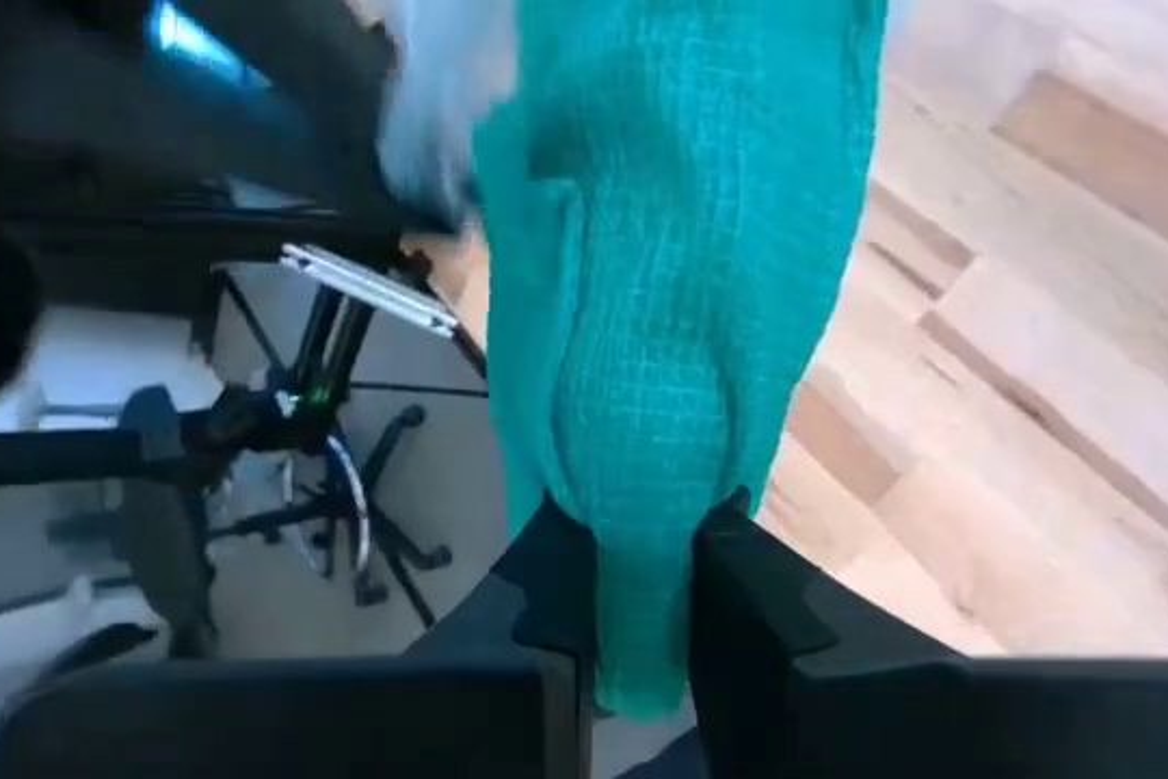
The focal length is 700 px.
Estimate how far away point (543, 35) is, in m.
0.088
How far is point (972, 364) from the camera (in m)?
0.330
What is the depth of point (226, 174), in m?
0.081
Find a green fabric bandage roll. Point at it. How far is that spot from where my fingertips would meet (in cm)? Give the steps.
Where the fingertips would meet: pixel (639, 510), depth ≈ 10.9 cm
Green fabric bandage roll: pixel (671, 150), depth ≈ 8.0 cm
Forward = object depth − fingertip depth = 8.0 − 10.9 = -2.9 cm
Right of the fingertips ≈ 0.1 cm
Down from the fingertips ≈ -4.6 cm
Straight-line distance = √(forward² + right² + down²) = √((-2.9)² + 0.1² + (-4.6)²) = 5.4 cm
